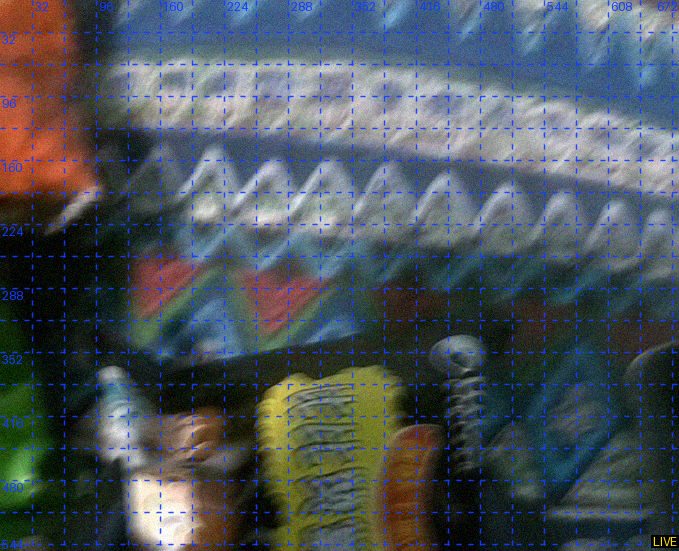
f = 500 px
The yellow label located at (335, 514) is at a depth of 8.4 cm.
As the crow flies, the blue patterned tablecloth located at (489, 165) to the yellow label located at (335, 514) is 10.9 cm.
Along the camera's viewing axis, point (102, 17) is 15.6 cm out.
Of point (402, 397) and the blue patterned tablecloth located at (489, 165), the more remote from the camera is the blue patterned tablecloth located at (489, 165).
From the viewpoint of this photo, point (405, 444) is 9.2 cm away.
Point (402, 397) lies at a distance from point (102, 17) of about 16.9 cm.
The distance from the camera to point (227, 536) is 8.0 cm.
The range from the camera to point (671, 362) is 12.2 cm.
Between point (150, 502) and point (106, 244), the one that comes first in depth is point (150, 502).
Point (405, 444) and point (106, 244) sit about 10.7 cm from each other.
